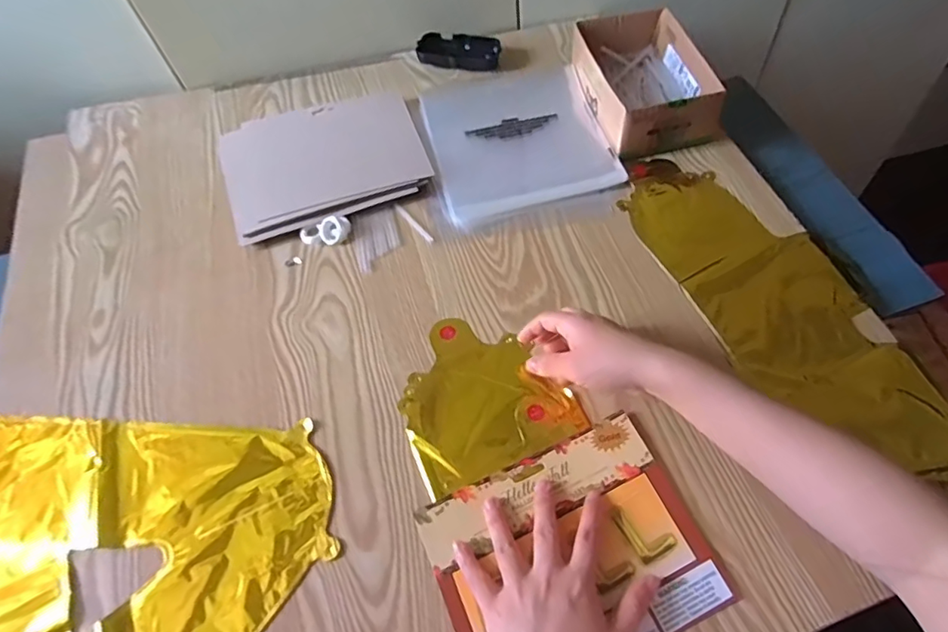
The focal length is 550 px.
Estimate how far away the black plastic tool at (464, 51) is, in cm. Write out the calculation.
Edges: (415, 47), (500, 56)
Physical span across the line of sight ≈ 11.4 cm
Span in pixels = sqrt((500 - 415)^2 + (56 - 47)^2) = 85 px
Depth = focal length * physical span / span in pixels = 550 * 11.4 / 85 = 73.8 cm
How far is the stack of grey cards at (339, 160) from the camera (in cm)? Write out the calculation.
Edges: (227, 196), (420, 136)
Physical span across the line of sight ≈ 22.7 cm
Span in pixels = sqrt((420 - 227)^2 + (196 - 136)^2) = 202 px
Depth = focal length * physical span / span in pixels = 550 * 22.7 / 202 = 61.8 cm
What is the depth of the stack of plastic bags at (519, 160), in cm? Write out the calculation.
Edges: (435, 164), (597, 121)
Physical span across the line of sight ≈ 19.9 cm
Span in pixels = sqrt((597 - 435)^2 + (164 - 121)^2) = 168 px
Depth = focal length * physical span / span in pixels = 550 * 19.9 / 168 = 65.1 cm
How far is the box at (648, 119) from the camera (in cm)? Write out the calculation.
Edges: (580, 85), (724, 86)
Physical span across the line of sight ≈ 17.2 cm
Span in pixels = sqrt((724 - 580)^2 + (86 - 85)^2) = 144 px
Depth = focal length * physical span / span in pixels = 550 * 17.2 / 144 = 65.7 cm
